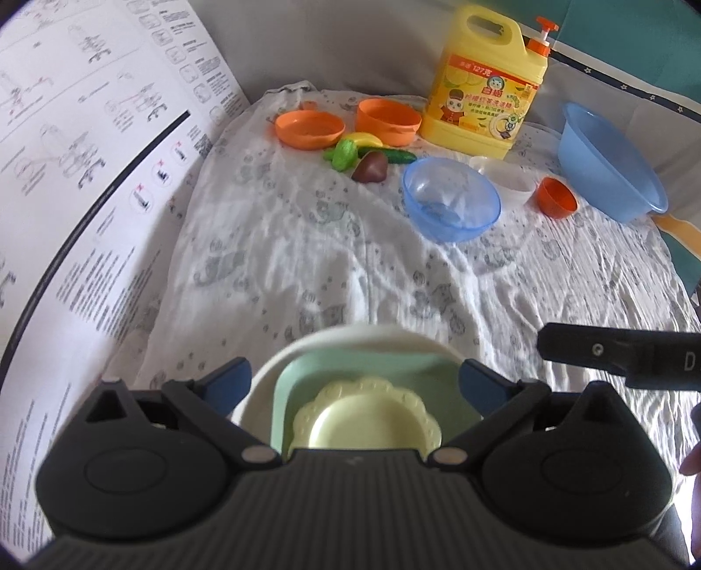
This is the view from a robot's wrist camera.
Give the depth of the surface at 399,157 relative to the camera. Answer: 38.9 cm
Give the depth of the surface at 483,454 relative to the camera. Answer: 6.1 cm
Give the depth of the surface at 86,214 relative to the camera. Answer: 22.6 cm
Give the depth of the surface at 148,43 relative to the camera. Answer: 29.8 cm
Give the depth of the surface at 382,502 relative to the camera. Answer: 4.8 cm
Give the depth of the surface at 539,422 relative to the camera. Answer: 7.7 cm
